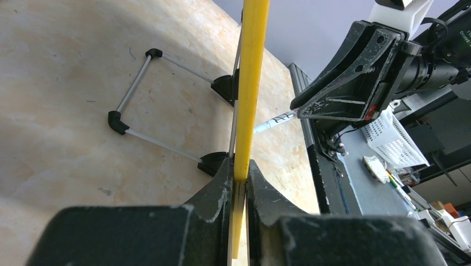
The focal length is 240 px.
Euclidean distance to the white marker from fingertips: 14.9 cm.
